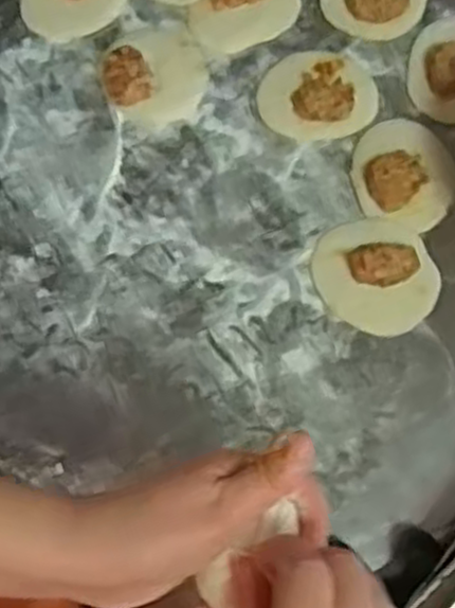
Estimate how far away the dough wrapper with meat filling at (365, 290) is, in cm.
64.5
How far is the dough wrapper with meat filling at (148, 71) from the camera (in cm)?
67.7
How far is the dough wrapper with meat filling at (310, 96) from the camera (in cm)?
67.6
